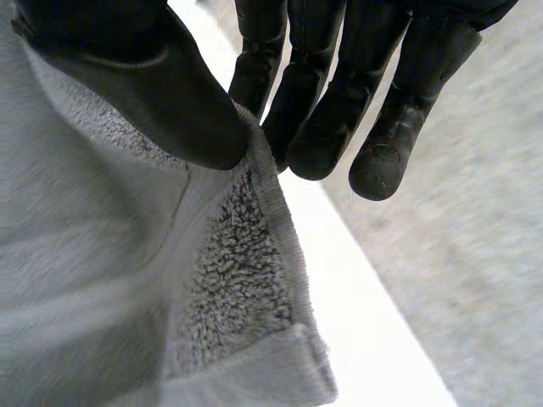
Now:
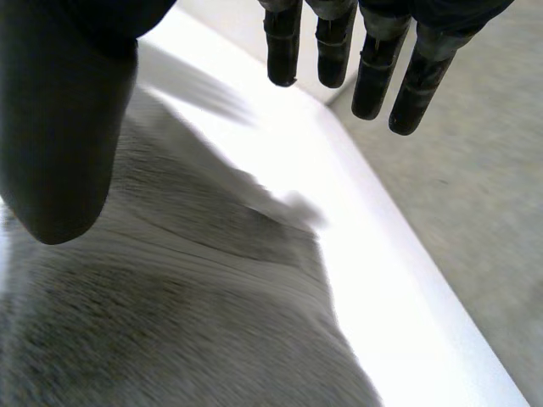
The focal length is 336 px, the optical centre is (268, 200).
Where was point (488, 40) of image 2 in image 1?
out of view
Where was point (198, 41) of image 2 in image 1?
out of view
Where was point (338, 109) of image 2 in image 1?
[210, 4]
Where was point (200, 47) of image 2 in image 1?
out of view
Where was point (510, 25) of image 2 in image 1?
out of view
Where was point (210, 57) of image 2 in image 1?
out of view
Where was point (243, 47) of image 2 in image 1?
out of view
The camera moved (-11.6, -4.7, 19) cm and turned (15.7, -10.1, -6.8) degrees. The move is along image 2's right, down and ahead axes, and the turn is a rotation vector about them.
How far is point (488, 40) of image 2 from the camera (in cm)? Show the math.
In image 1: out of view, so can't triangulate
Depth ~ 63.5 cm
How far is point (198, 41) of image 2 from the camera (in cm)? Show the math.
In image 1: out of view, so can't triangulate
Depth ~ 53.2 cm
